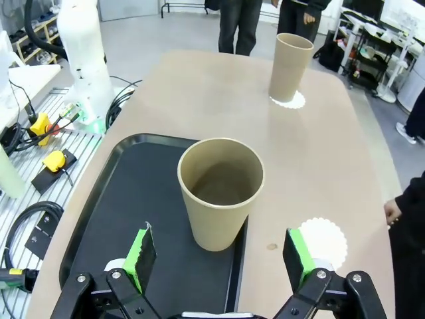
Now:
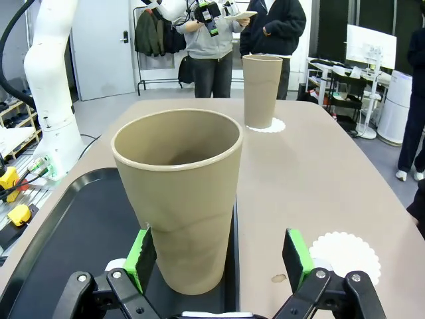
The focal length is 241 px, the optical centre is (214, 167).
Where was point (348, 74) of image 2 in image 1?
[380, 34]
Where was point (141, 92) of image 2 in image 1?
[165, 14]
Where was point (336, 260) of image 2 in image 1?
[316, 242]
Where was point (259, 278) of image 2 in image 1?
[259, 245]
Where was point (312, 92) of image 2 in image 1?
[340, 41]
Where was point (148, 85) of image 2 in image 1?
[172, 8]
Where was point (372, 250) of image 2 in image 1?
[345, 240]
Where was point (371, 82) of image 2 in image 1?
[401, 48]
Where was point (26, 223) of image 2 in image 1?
[61, 169]
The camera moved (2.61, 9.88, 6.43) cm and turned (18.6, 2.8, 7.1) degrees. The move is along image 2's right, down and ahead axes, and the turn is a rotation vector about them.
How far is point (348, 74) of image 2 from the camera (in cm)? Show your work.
Match in image 1: (380, 34)
Lens distortion: too large to triangulate
Estimated depth: about 222.2 cm
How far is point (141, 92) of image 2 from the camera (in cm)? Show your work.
Match in image 1: (165, 14)
Lens distortion: too large to triangulate
Estimated depth: about 399.6 cm
